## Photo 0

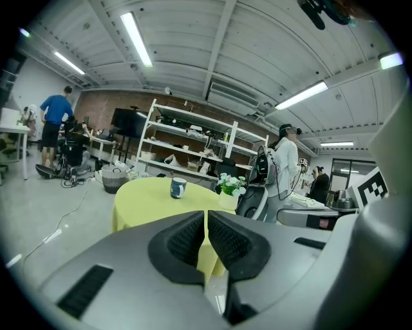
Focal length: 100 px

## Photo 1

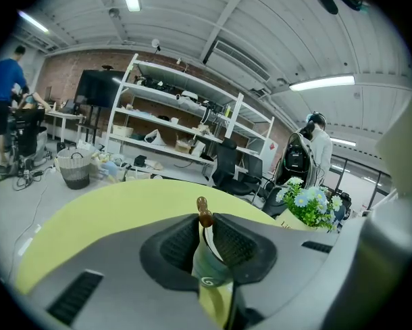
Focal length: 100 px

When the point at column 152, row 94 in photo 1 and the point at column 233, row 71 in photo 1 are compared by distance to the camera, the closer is the point at column 152, row 94 in photo 1.
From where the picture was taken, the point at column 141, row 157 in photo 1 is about 176 cm away.
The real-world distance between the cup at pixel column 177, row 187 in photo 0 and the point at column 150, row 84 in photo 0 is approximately 428 cm.
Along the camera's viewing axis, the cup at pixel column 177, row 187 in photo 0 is 47 cm out.
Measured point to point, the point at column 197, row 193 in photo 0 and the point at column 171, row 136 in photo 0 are 265 cm apart.
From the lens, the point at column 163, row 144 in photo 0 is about 219 cm away.
